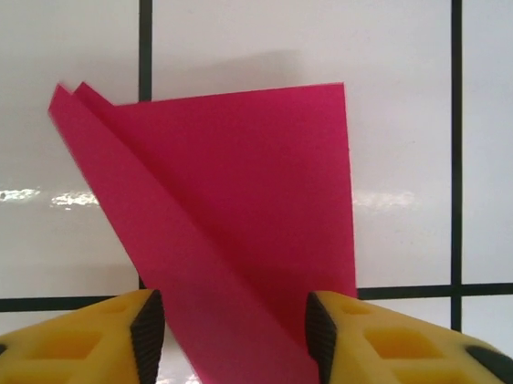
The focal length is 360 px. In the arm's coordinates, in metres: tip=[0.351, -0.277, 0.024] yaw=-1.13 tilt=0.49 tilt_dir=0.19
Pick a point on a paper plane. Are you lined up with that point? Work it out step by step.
Paper plane: pixel (241, 209)
Going straight down, the gripper lands at: (232, 302)
Gap right in the image: about 0.004 m
Gap up in the image: about 0.025 m
Image right, in the arm's axes = (cos(yaw), sin(yaw)) = (cos(-1.13), sin(-1.13)) = (0.427, -0.904)
Image up, in the arm's axes = (-sin(yaw), cos(yaw)) = (0.904, 0.427)
Move = gap right * image right + gap up * image up = 0.004 * (0.427, -0.904) + 0.025 * (0.904, 0.427) = (0.024, 0.007) m
Goal = tip + move = (0.351, -0.277) + (0.024, 0.007) = (0.375, -0.270) m
Distance to move = sqrt(0.024^2 + 0.007^2) = 0.025 m
Lined up (within 0.02 m)? 0.025 >= 0.02, so no
